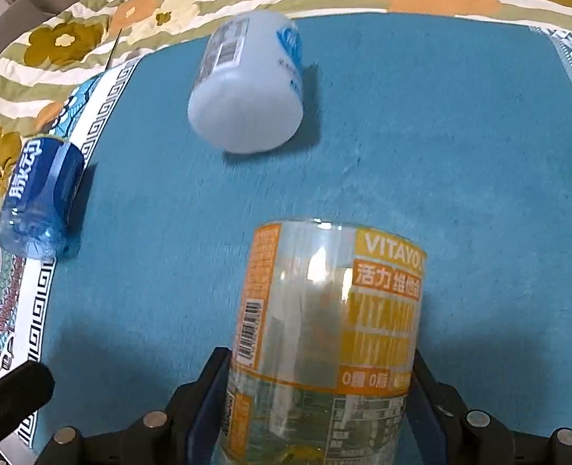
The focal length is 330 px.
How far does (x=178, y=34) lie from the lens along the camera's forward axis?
674mm

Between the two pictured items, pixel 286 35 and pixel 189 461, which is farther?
pixel 286 35

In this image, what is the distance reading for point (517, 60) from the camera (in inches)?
6.68

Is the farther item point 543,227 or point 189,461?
point 543,227

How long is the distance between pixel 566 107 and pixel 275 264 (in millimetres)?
220

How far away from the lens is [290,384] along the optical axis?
0.240ft

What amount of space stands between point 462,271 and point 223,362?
4.39 inches

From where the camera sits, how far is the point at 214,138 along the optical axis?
173mm

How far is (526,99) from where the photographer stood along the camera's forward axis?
0.157 meters

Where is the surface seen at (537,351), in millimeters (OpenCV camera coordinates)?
(115, 52, 109)

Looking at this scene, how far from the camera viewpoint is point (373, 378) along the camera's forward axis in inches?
2.90

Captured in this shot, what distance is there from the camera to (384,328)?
7.7 centimetres

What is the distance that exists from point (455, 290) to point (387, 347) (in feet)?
0.247

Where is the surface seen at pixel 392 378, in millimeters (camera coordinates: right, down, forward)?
(28, 38, 77)

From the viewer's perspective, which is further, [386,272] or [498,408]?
[498,408]

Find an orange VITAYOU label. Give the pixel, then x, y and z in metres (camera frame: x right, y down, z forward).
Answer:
[380,317], at (0.024, 0.021, 0.077)

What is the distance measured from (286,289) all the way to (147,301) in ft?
0.427

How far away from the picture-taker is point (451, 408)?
0.227 ft
